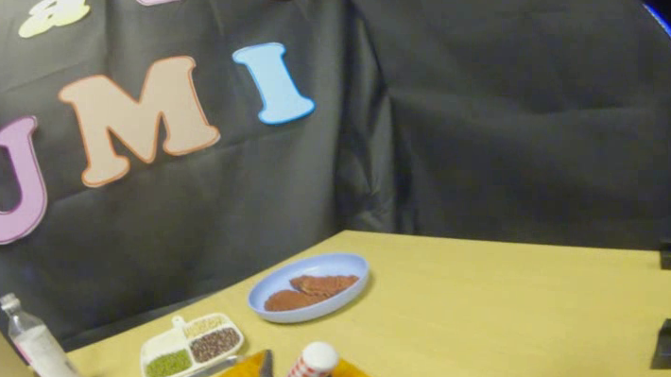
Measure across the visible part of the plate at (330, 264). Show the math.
True span ≈ 20.1 cm
Opposite edges: (252, 307), (368, 269)
Span in the image = √((368 - 252)² + (307 - 269)²) = 122 px
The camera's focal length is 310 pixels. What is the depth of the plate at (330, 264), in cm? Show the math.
Distance from the camera = focal length × true span / span in the image = 310 × 20.1 / 122 = 51.1 cm
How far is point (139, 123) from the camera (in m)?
0.644
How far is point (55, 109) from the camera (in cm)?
51.6
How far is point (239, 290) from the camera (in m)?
0.616
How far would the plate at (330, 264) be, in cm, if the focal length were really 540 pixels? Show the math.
Distance from the camera = focal length × true span / span in the image = 540 × 20.1 / 122 = 89.0 cm
